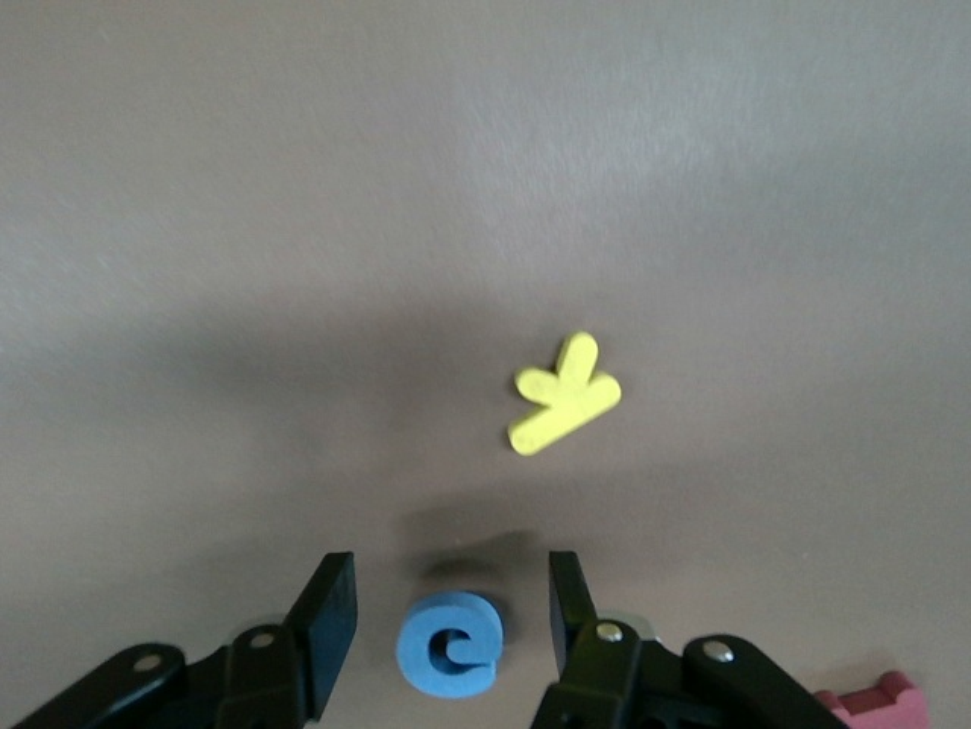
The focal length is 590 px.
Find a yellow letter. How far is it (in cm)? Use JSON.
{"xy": [562, 397], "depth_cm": 16.0}
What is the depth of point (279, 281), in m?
0.160
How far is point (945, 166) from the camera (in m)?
0.159
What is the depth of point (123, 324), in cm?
16.2
